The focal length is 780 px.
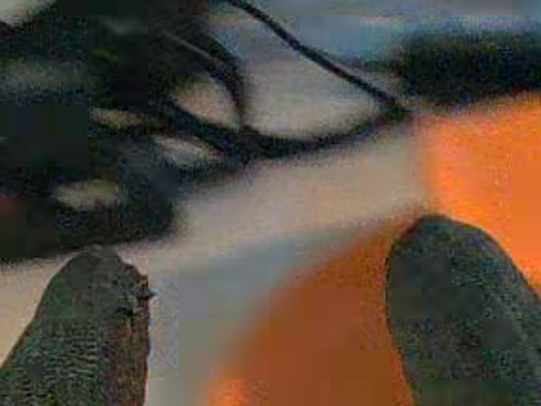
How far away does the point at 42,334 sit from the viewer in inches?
3.04

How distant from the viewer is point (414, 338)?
9.3cm

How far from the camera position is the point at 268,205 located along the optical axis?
1.141ft

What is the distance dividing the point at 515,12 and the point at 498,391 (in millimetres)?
464

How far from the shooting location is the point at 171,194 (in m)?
0.334

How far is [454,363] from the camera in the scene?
0.080 meters

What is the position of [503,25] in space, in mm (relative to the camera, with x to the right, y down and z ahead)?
(146, -111, 499)

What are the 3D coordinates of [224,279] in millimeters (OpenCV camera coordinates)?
(-18, 29, 289)

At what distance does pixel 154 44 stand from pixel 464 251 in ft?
1.375

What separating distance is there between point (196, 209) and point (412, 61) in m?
0.194

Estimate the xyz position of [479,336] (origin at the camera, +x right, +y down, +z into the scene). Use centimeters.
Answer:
(2.0, 1.3, 7.6)

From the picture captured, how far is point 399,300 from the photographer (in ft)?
0.326

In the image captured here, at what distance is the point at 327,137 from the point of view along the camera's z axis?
41.5 centimetres

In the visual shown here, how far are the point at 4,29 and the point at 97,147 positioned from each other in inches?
7.19

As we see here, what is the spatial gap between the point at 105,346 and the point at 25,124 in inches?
9.44

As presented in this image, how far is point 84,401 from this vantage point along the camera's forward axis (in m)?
0.069

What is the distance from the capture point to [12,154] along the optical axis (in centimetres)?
30.3

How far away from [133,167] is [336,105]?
0.175 m
